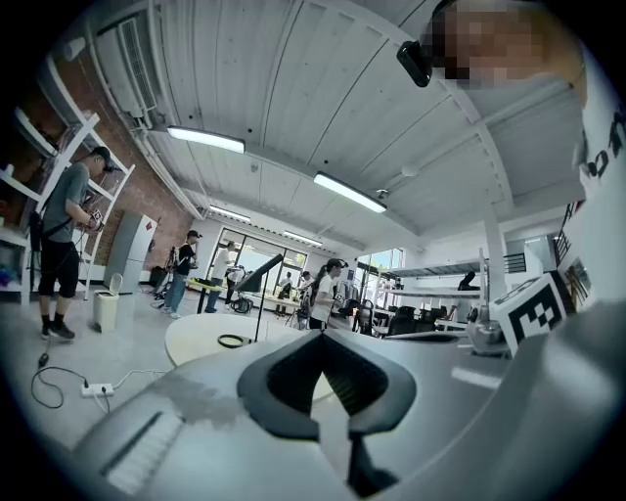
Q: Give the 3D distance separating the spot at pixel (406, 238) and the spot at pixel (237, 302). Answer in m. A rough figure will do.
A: It comes to 4.42 m.
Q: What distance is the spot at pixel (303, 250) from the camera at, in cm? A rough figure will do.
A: That's 488 cm.
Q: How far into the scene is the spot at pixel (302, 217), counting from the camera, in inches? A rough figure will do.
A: It's 137 in away.
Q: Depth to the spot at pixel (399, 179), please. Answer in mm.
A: The depth is 1691 mm.
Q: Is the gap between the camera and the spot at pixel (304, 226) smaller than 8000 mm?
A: Yep.
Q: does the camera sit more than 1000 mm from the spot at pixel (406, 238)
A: Yep.
